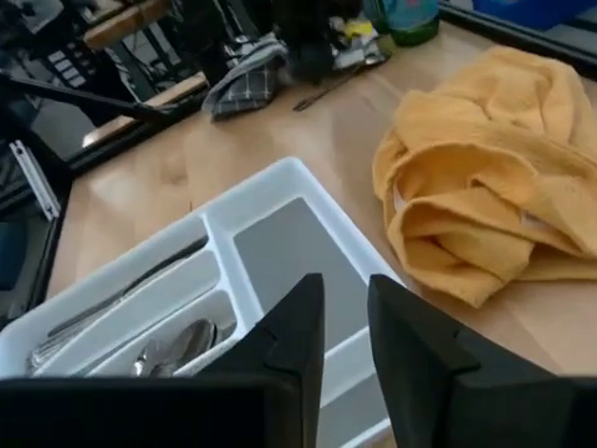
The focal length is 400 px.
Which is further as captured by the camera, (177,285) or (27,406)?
(177,285)

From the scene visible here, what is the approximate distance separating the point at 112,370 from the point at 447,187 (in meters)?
0.341

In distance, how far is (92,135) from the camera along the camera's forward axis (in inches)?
33.36

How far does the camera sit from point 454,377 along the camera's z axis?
0.060 m

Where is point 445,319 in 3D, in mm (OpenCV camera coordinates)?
(28, 18, 77)

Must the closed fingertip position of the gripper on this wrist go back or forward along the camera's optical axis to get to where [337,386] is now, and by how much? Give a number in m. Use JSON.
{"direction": "forward", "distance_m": 0.199}

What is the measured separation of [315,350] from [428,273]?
24.1cm

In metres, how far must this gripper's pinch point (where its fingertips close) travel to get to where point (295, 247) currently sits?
0.323

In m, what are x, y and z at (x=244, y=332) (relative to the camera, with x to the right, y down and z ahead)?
(-0.043, 0.087, 0.326)

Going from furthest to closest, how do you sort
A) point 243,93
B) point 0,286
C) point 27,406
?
point 0,286
point 243,93
point 27,406

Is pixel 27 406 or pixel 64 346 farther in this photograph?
pixel 64 346

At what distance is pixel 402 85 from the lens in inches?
22.50

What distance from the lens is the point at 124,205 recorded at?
62.9cm

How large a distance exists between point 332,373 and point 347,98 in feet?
1.389

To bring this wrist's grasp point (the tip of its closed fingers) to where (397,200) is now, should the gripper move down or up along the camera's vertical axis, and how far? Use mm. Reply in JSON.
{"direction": "up", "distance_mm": 38}

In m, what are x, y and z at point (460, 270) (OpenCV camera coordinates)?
(0.127, 0.037, 0.315)

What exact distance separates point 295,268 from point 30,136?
578 mm

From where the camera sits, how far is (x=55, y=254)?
61.3cm

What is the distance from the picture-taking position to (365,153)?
0.498m

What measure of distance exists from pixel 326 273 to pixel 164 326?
0.515 feet

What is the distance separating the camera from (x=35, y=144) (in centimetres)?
71.5

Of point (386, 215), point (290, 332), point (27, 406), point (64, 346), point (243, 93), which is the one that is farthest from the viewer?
point (243, 93)

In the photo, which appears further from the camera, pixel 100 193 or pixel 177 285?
pixel 100 193

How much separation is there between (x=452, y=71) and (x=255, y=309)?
1.371 ft

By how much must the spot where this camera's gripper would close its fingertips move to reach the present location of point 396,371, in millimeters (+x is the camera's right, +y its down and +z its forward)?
(8, 13, -21)

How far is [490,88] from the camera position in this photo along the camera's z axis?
447 millimetres

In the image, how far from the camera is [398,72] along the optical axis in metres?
0.600
